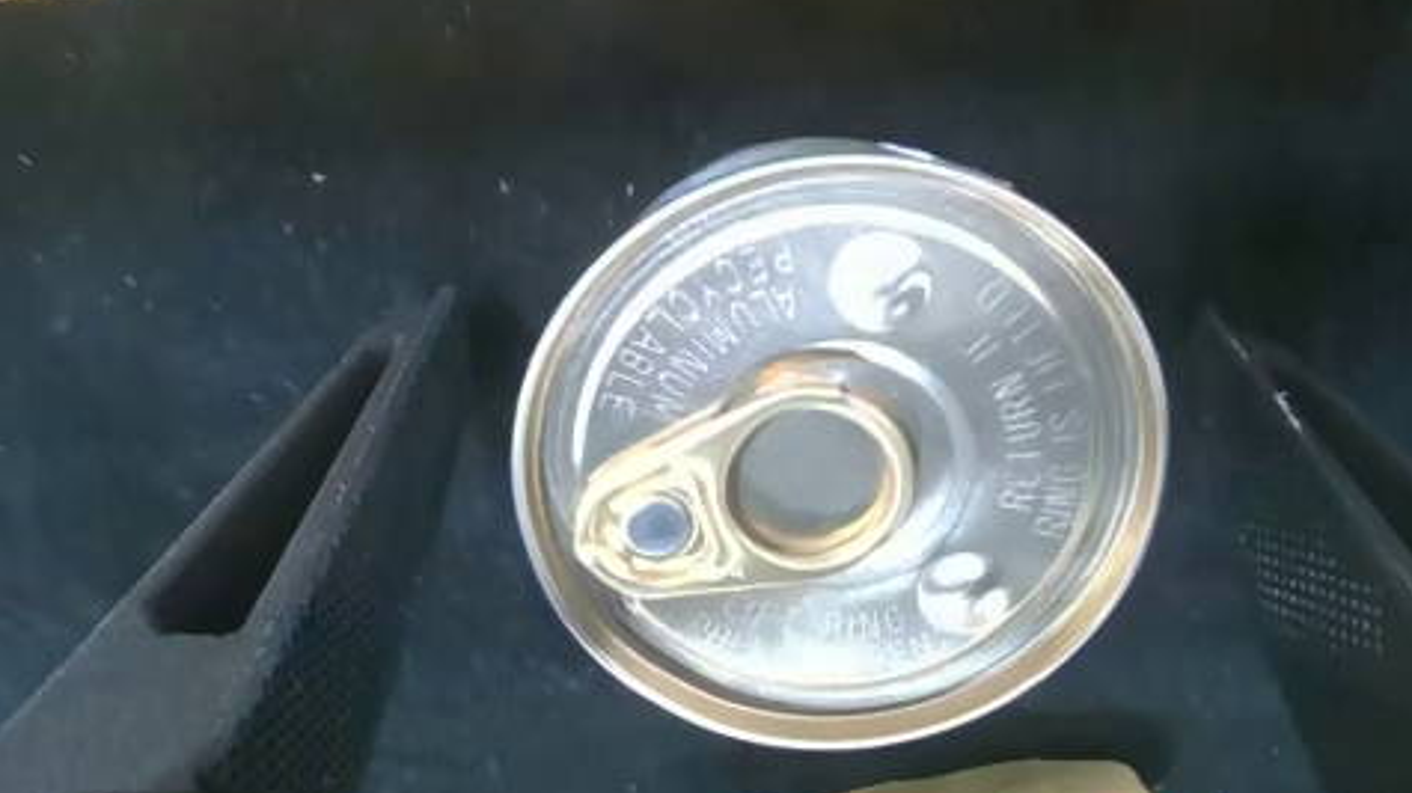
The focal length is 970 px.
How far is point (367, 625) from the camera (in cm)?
9.5
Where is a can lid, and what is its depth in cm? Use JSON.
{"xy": [842, 482], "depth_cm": 10.1}
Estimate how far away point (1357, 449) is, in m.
0.099
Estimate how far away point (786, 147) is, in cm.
9.5
